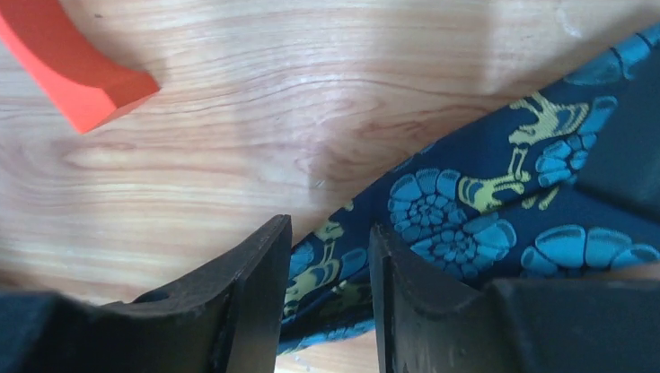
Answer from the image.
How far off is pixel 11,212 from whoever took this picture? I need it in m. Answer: 0.233
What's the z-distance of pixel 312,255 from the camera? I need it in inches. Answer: 6.3
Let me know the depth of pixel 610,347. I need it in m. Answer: 0.030
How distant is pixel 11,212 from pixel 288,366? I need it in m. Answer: 0.188
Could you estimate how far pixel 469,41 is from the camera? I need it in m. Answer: 0.119
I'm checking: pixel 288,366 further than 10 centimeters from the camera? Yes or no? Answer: yes
